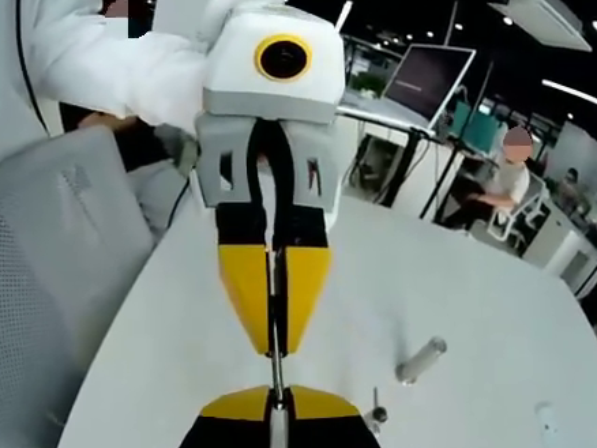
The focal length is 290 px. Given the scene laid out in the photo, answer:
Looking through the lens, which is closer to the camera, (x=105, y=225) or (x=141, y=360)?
(x=141, y=360)

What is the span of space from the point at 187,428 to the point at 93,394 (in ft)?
0.281

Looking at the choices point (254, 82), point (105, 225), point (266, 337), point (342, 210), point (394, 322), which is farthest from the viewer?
point (342, 210)

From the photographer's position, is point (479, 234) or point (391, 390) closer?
point (391, 390)

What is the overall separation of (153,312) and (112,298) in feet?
0.191

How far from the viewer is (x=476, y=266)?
0.522m

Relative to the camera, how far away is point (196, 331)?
248mm

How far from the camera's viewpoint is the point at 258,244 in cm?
12.2

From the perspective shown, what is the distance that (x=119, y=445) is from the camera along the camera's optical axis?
136mm

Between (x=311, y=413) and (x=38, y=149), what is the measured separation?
0.949ft

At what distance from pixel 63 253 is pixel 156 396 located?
160 millimetres

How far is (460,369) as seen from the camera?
0.290 m

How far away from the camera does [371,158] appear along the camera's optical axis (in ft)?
8.828

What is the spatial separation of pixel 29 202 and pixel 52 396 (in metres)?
0.180

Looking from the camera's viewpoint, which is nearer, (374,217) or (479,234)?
(374,217)

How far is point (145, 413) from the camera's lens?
0.549 ft

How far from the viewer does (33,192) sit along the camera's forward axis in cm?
17.4

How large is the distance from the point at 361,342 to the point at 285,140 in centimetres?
23.2

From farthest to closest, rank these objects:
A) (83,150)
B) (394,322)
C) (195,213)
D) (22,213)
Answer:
(195,213) > (394,322) > (83,150) > (22,213)

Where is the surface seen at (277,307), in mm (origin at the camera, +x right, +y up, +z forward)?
(-9, -36, 121)

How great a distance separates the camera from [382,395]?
0.793 ft

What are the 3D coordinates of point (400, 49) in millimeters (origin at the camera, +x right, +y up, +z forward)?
(1768, 2957, 4025)

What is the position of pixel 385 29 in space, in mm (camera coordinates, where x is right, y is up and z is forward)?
(1530, 3285, 3897)
